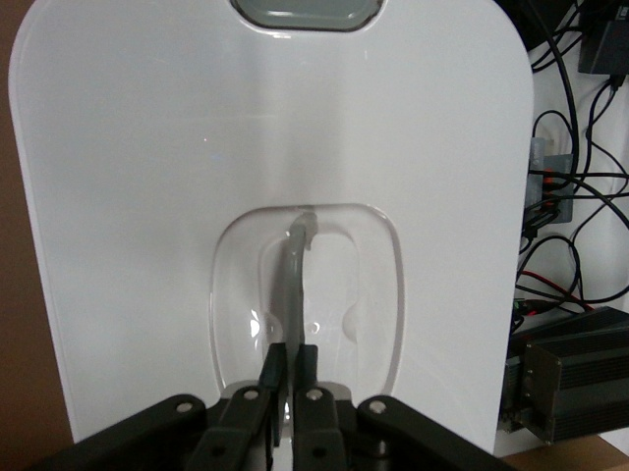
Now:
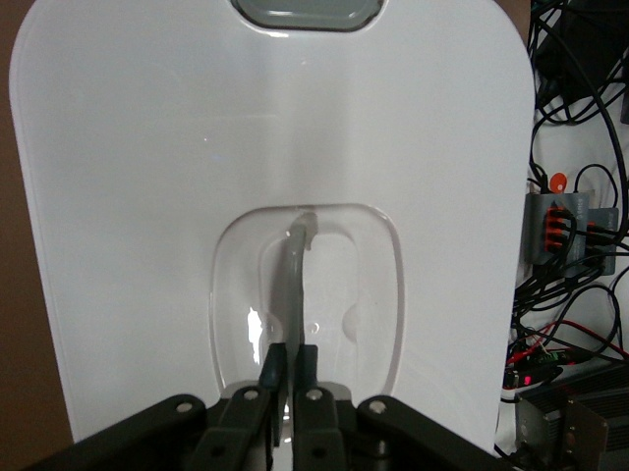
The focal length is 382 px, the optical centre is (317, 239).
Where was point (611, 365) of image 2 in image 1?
[572, 317]
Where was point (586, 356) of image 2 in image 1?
[547, 306]
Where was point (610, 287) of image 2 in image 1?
[571, 239]
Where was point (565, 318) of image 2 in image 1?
[526, 269]
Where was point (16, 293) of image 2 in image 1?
out of view
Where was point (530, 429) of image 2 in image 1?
hidden
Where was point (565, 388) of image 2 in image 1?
[527, 337]
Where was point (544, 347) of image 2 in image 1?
hidden
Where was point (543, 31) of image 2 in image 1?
out of view
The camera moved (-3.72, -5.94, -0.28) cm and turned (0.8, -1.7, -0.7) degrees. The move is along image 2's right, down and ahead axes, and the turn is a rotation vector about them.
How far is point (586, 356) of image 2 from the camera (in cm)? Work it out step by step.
Match in image 1: (547, 306)
Lens distortion: small
With the camera's turn undone = (547, 306) rotated by (-0.8, 1.7, 0.7) degrees = (562, 316)
Shift in y = 316 - 356 = -40 px
Pixels from centre = 316 - 239 = 77 px
Depth = (focal length * move down - pixels from centre * move ahead) / shift = (382 * (-5.94) - 77 * (-0.28)) / (-40) = (-2269.08 - (-21.56)) / (-40) = -2247.52 / (-40) = 56.2 cm
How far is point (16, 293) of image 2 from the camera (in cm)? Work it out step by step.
Match in image 1: out of view, so can't triangulate
Depth: about 35.2 cm
